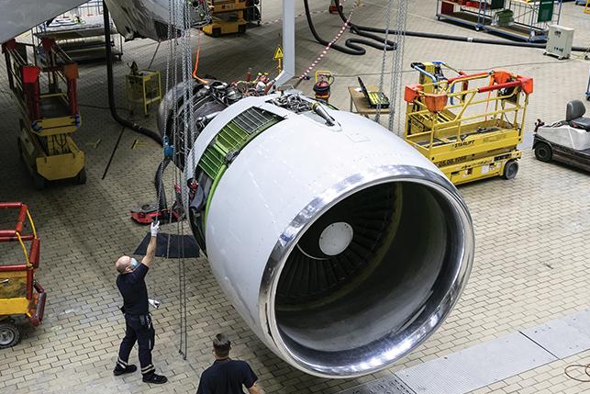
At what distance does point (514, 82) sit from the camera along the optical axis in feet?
42.6

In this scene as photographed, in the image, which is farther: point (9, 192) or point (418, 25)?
point (418, 25)

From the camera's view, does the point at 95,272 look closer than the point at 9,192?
Yes

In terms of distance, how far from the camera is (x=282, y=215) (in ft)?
20.6

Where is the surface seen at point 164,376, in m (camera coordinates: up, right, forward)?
(-2.07, -1.51, 8.15)

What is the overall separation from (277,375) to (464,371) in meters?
2.21

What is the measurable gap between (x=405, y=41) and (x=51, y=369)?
1680cm

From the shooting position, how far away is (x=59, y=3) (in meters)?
10.1

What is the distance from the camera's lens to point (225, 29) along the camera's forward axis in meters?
22.9

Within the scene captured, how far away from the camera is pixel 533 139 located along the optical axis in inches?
578

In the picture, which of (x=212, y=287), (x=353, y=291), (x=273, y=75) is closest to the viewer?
(x=353, y=291)

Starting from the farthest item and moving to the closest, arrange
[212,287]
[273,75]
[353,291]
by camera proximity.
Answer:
[273,75] → [212,287] → [353,291]

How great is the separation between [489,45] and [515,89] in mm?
9554

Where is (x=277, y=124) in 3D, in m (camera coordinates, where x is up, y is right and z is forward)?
(0.76, -0.18, 7.37)

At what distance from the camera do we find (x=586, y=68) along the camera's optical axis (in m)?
19.7

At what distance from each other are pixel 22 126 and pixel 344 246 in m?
8.73

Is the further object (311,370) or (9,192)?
(9,192)

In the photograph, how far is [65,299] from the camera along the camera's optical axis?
9.59 meters

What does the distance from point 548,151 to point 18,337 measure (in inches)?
409

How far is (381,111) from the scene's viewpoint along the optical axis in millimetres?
14253

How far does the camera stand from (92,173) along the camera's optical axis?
13.5m

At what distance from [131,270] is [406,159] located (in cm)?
321

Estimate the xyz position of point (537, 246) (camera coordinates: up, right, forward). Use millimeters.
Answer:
(-783, 3830, 11052)
